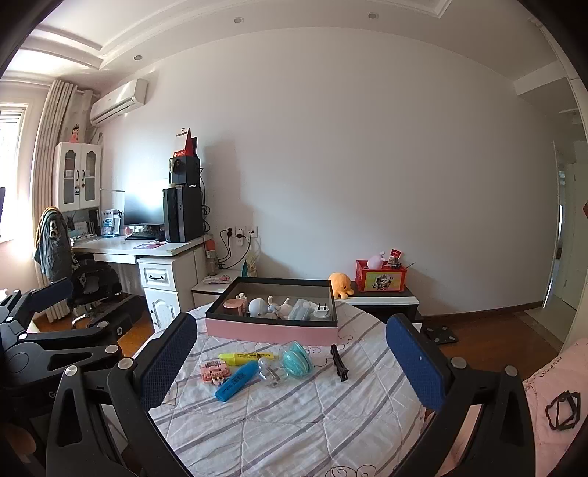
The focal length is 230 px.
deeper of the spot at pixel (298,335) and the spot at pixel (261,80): The spot at pixel (261,80)
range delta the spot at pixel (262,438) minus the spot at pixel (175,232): -1.1 meters
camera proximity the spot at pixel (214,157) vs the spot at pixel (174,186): The spot at pixel (174,186)
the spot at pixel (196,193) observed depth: 1.5 meters
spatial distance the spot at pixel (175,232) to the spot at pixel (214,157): 0.7 meters
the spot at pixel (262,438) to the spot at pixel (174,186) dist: 1.5 meters
